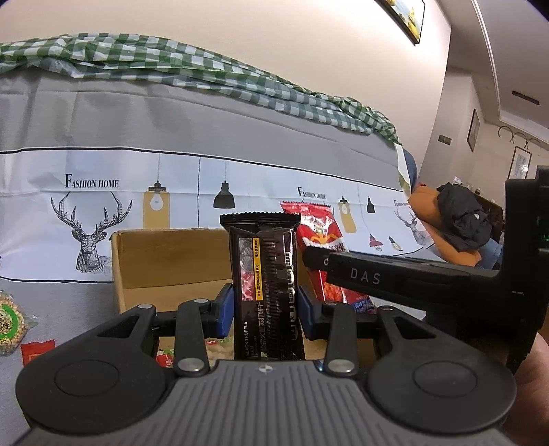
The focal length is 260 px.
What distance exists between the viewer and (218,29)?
24.11 inches

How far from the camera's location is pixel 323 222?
0.857 ft

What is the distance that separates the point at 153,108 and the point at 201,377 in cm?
57.9

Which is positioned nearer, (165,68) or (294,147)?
(165,68)

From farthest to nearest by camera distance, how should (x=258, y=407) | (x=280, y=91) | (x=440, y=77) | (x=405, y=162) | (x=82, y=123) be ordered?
(x=440, y=77) → (x=405, y=162) → (x=280, y=91) → (x=82, y=123) → (x=258, y=407)

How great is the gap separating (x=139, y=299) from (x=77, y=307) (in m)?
0.11

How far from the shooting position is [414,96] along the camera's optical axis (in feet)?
4.37

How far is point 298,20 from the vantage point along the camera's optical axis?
722 millimetres

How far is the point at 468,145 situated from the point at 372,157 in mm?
2979

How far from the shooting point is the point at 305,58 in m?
0.82

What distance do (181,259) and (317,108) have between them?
26.91 inches

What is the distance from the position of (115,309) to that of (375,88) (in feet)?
4.57

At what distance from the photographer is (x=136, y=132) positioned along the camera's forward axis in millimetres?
474

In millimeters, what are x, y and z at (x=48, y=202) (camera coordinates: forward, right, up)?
(382, -454, 57)

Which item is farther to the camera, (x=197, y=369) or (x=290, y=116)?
(x=290, y=116)

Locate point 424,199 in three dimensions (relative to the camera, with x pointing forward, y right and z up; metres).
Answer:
(1.216, 0.875, 0.167)

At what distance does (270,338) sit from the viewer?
0.12 meters

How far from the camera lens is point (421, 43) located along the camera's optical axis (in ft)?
3.78

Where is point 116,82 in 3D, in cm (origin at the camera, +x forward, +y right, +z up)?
(41.4, -32.7, 32.1)

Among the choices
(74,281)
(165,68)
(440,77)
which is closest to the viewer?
(74,281)

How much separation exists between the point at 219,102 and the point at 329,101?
452mm

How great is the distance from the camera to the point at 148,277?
360 millimetres
